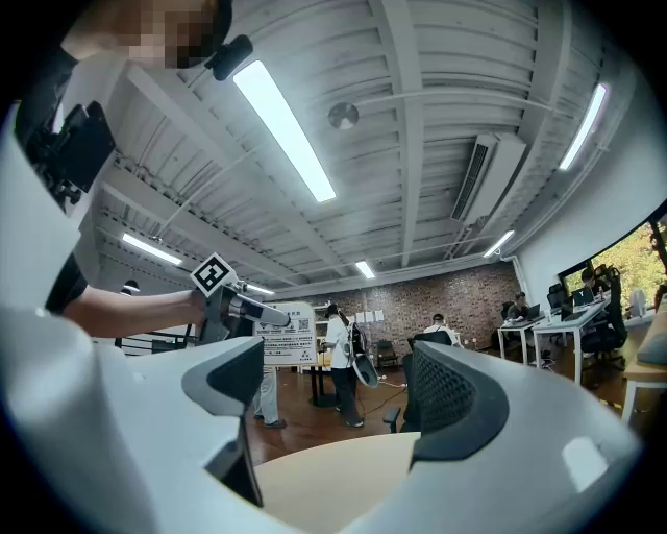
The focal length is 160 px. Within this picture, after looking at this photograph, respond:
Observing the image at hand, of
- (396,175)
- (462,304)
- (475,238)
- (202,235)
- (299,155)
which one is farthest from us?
(462,304)

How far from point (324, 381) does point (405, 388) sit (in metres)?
1.746

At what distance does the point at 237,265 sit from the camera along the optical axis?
3929 millimetres

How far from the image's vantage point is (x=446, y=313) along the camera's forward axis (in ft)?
11.504

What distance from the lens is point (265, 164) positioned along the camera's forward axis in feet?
4.916

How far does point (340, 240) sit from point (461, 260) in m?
3.223

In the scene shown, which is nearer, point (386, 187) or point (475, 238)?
point (386, 187)

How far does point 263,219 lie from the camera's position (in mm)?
2378

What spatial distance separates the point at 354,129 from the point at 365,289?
12.897ft

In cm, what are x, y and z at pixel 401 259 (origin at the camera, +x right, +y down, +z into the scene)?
(168.6, -15.8, 387.9)

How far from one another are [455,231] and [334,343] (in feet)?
10.880

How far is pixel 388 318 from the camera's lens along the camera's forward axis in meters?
4.019

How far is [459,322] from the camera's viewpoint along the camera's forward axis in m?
3.306

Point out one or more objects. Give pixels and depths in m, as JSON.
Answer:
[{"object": "card stand", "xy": [286, 335], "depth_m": 0.253}]

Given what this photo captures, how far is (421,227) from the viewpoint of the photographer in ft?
9.268

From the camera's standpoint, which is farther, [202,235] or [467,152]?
[202,235]

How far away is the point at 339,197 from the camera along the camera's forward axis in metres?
2.085

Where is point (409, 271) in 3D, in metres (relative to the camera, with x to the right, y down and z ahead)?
(1.982, 0.172, 4.066)
